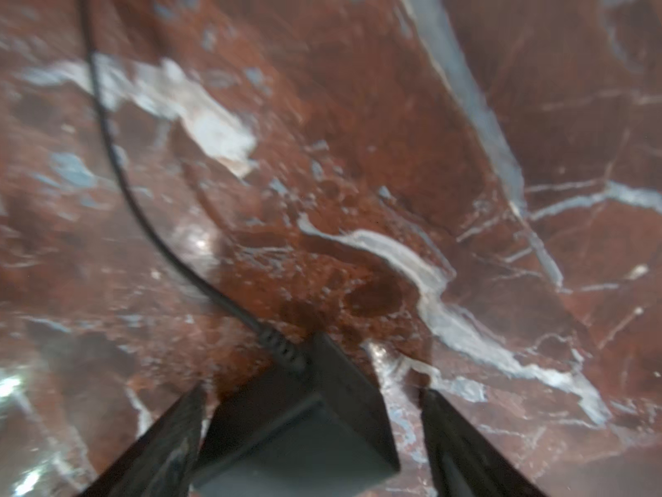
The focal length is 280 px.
Check if pixel (164,372) is closer to camera than the small black adapter near (302,430). Answer: No.
I need to know if pixel (538,470) is closer than 17 cm to the camera. Answer: Yes.
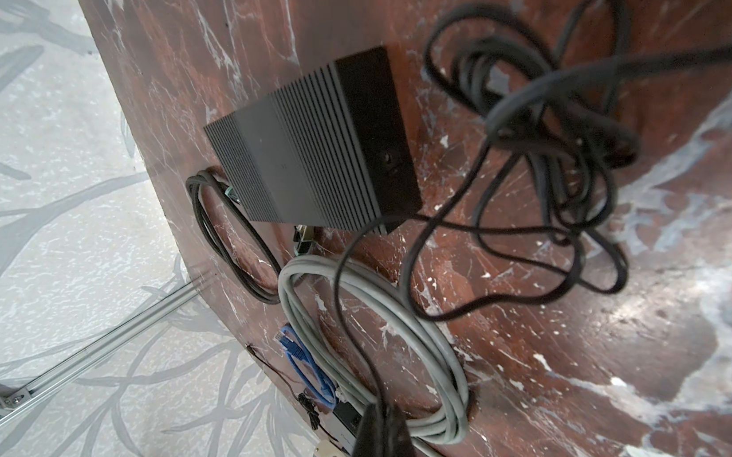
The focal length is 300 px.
Check if pixel (651,258) is closer to camera than the switch near (315,138). Answer: Yes.
I need to know if pixel (502,195) is closer than 5 cm to the camera. Answer: No.
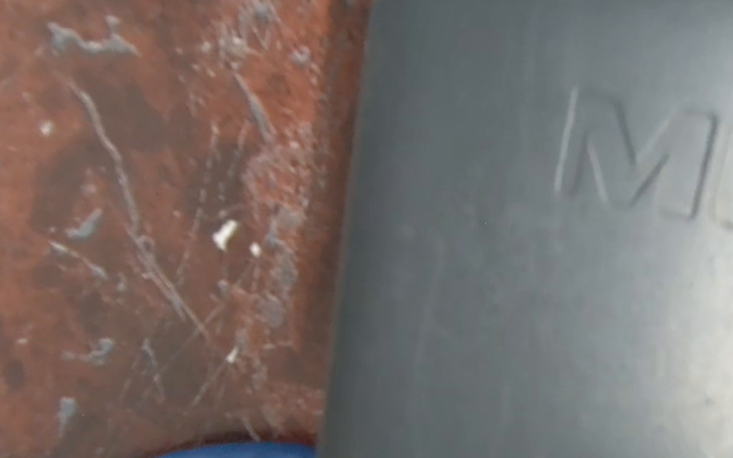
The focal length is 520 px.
Check if pixel (732,69) is closer to camera than pixel (246,394). Answer: Yes.
I need to know if pixel (123,166) is closer than 20 cm to the camera. Answer: Yes.
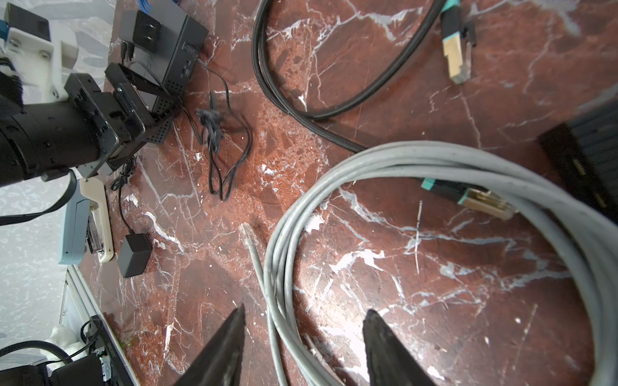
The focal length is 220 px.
Check if pixel (55,18) is closer to camera than pixel (206,73). Answer: No.
I need to know if pixel (364,96) is closer than 34 cm to the camera. Answer: Yes.
